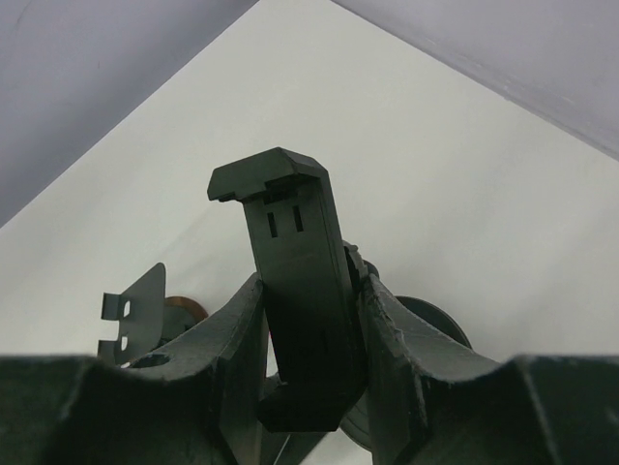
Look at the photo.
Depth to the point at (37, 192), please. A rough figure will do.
approximately 0.62 m
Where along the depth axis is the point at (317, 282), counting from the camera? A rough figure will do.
approximately 0.12 m
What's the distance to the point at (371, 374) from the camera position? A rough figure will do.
approximately 0.11 m
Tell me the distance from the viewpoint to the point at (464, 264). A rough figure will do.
approximately 0.39 m
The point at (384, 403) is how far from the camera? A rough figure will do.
approximately 0.09 m
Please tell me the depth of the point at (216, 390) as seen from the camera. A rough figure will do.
approximately 0.07 m
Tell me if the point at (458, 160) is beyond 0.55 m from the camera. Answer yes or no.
no
